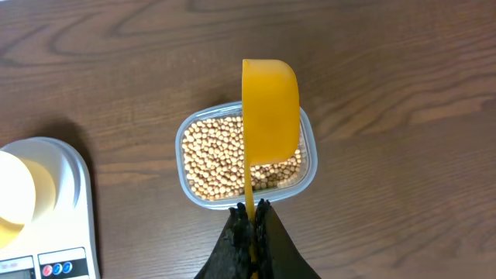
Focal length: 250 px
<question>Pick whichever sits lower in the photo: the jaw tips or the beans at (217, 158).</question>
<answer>the jaw tips</answer>
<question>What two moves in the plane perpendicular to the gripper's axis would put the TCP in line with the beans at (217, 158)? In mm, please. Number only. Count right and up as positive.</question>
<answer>-35, -75</answer>
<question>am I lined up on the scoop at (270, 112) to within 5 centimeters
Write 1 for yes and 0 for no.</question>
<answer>1</answer>
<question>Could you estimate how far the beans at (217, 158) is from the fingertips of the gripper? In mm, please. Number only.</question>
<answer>207</answer>
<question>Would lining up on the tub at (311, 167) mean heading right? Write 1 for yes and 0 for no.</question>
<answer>1</answer>
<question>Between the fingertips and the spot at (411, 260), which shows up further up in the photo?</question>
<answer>the fingertips</answer>
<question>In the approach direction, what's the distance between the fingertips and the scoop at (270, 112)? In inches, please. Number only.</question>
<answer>1.1</answer>
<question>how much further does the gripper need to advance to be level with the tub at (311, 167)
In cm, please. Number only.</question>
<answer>17.1</answer>
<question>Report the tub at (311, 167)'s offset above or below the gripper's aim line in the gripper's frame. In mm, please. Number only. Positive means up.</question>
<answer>-76</answer>
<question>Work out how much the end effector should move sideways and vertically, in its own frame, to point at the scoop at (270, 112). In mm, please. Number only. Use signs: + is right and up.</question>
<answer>10, 37</answer>
